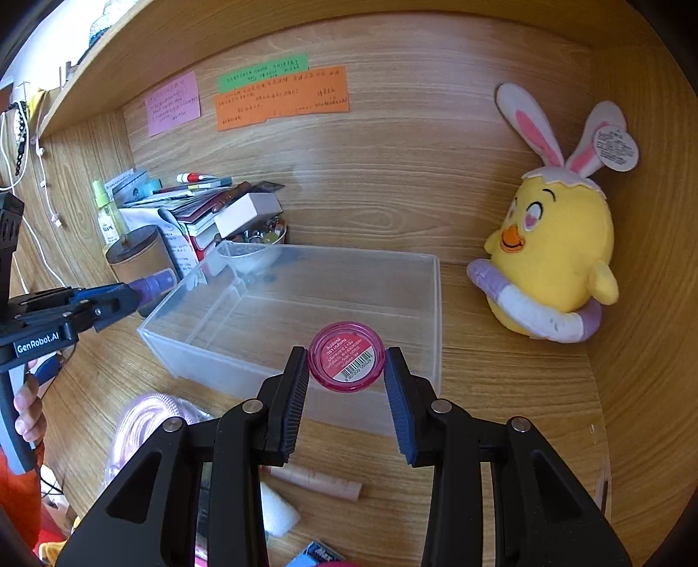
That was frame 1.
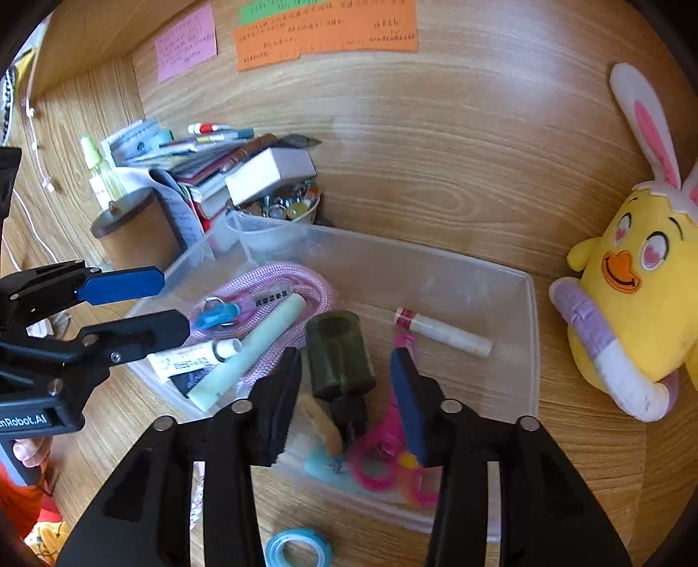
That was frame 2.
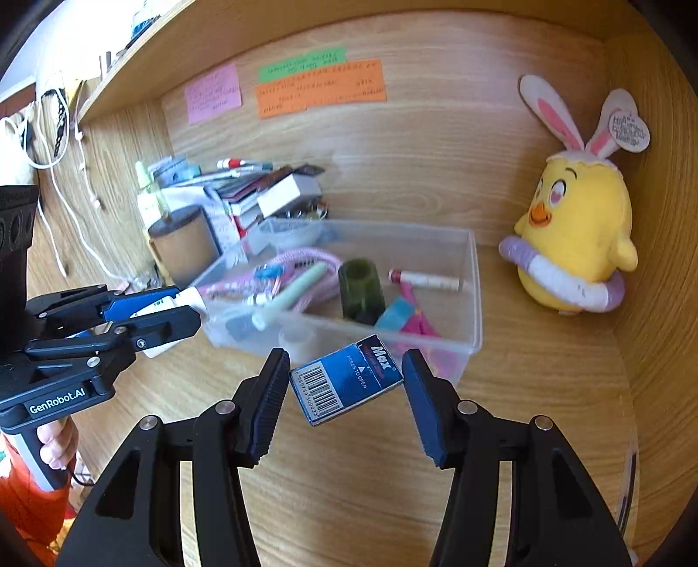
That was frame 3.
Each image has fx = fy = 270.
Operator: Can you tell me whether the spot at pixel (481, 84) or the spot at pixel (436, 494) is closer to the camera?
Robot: spot at pixel (436, 494)
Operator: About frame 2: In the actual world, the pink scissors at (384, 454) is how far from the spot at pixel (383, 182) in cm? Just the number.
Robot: 25.0
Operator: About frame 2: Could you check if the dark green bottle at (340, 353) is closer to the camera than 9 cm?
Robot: No.
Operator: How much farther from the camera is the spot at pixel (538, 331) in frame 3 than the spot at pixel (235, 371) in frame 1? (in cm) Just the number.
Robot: 4.9
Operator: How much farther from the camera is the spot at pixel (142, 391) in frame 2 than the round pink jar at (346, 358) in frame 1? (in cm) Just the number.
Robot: 6.8
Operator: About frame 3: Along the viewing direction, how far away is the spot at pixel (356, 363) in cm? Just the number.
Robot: 11.7
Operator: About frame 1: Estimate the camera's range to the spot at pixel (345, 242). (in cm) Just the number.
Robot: 39.6
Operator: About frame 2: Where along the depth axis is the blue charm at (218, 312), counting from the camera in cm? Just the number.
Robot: 16.4
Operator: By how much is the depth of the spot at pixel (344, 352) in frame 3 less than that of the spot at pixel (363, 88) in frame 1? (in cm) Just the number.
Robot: 13.6
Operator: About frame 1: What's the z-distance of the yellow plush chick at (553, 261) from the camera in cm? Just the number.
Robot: 17.5
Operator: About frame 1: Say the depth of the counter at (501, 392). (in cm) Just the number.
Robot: 20.6
